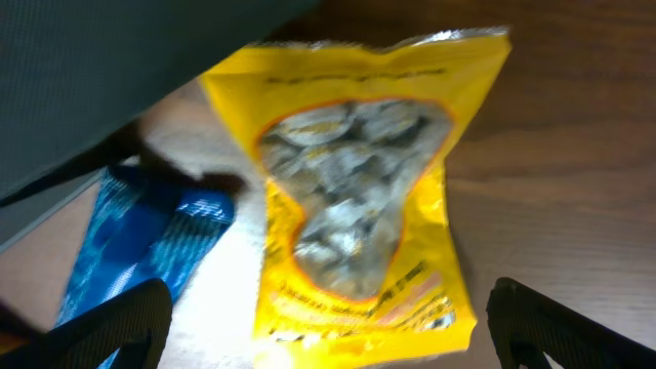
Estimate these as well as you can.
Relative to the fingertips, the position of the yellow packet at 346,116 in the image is higher.
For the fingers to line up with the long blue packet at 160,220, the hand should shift 3 inches left.
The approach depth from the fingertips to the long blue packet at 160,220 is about 2 inches.
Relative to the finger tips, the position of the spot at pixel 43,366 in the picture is lower.
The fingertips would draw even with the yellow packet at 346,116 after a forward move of 2 inches.
